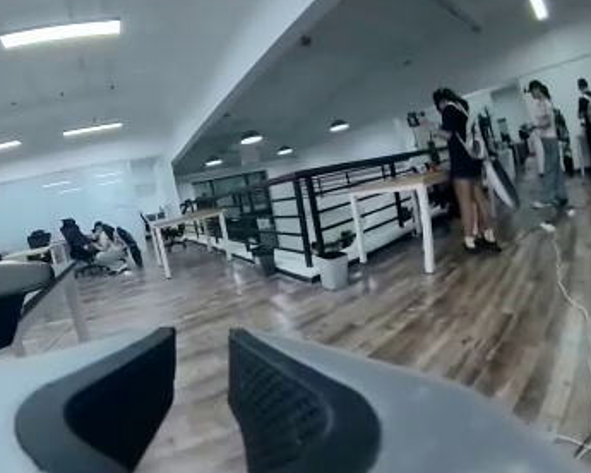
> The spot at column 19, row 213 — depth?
~3.28 meters
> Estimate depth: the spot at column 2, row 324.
~0.14 meters
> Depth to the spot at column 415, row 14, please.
~3.55 meters
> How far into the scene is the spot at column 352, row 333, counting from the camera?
~1.60 meters
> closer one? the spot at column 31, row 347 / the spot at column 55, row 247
the spot at column 31, row 347
